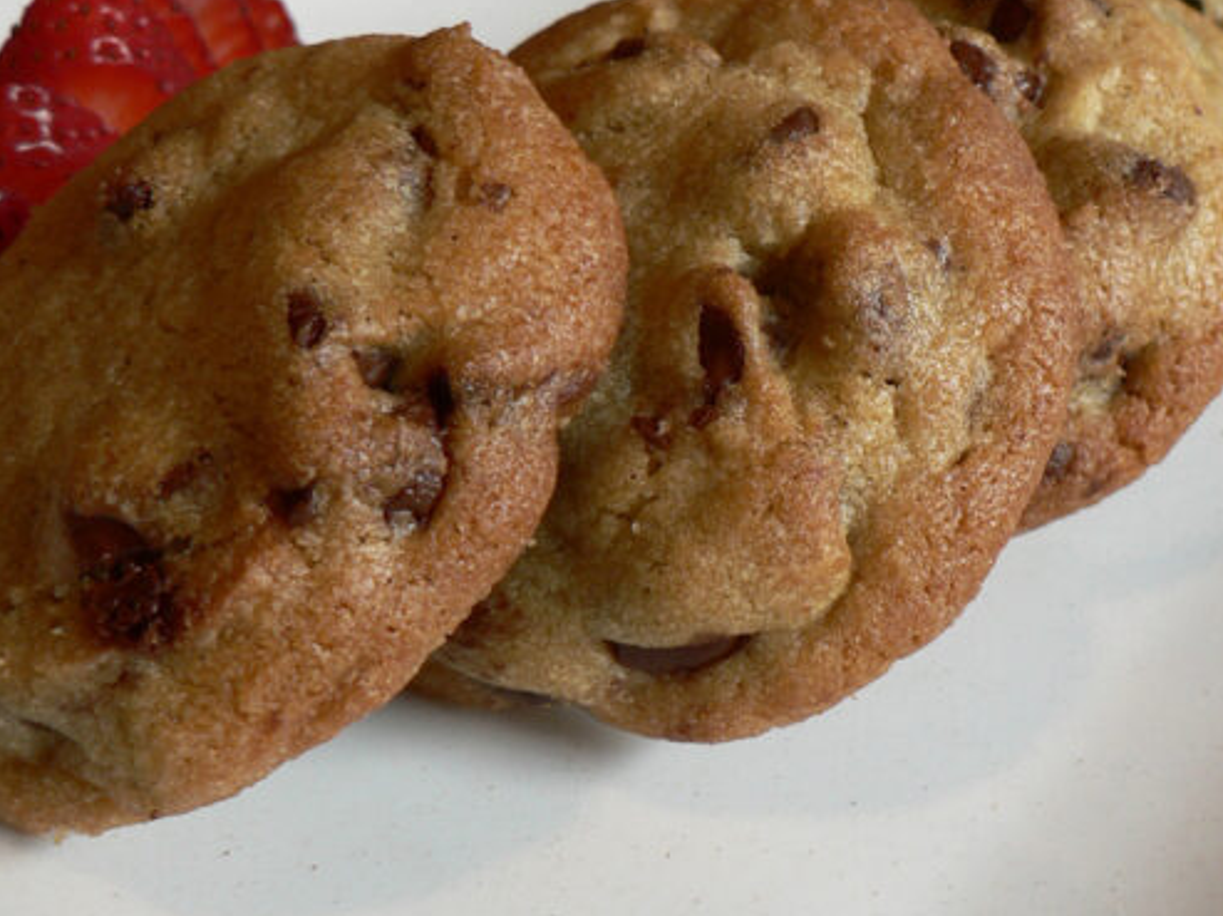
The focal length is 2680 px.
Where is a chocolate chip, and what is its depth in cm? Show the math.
Location: (680, 654)
Edge pixels: (618, 661), (750, 639)
Span in pixels = sqrt((750 - 618)^2 + (661 - 639)^2) = 134 px
Actual span ≈ 1.2 cm
Depth = focal length * actual span / span in pixels = 2680 * 1.2 / 134 = 24.0 cm
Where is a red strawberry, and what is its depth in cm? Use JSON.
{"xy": [97, 33], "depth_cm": 29.8}
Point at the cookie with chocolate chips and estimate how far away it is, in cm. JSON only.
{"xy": [785, 361], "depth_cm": 24.2}
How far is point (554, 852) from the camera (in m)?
0.25
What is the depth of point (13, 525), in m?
0.23
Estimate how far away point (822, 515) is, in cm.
23.6
